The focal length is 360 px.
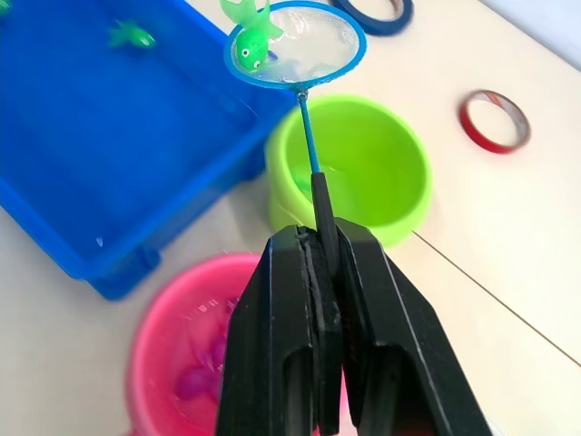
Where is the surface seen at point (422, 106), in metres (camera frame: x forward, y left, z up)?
(0.387, -0.144, 0.119)

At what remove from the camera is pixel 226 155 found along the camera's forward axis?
0.24 meters

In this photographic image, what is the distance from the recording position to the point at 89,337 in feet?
0.75

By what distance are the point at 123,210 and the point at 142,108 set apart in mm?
99

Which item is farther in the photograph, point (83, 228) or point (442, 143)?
point (442, 143)

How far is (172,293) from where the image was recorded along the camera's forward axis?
215 mm

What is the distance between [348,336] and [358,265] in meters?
0.01

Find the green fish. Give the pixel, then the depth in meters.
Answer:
[251,43], 0.197 meters

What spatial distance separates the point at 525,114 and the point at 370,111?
27.2 cm

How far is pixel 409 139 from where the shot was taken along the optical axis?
26.6 centimetres

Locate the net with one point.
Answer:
(296, 43)

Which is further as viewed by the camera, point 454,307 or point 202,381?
point 454,307

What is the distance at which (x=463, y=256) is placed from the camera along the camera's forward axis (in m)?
0.32

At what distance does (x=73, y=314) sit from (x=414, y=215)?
0.24 meters

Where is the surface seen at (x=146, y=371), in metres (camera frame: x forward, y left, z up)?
(0.203, 0.083, -0.090)

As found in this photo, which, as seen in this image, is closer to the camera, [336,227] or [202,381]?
[336,227]

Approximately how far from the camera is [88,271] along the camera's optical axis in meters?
0.20

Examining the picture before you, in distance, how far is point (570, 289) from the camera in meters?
0.33

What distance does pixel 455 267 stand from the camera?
1.026 ft
